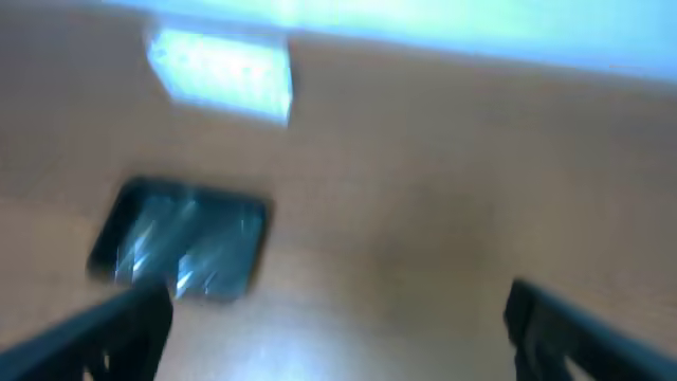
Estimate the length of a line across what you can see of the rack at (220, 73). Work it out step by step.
Real size ≈ 19.0 cm
Edges: (148, 59), (290, 86)
Size in the image = √((290 - 148)² + (86 - 59)²) = 145 px
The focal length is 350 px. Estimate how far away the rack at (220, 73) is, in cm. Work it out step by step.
Distance from the camera = focal length · real size / size in the image = 350 · 19.0 / 145 = 45.9 cm
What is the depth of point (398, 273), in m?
0.435
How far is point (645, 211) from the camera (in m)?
0.485
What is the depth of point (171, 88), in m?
0.490
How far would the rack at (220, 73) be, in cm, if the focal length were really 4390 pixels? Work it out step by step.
Distance from the camera = focal length · real size / size in the image = 4390 · 19.0 / 145 = 575.2 cm
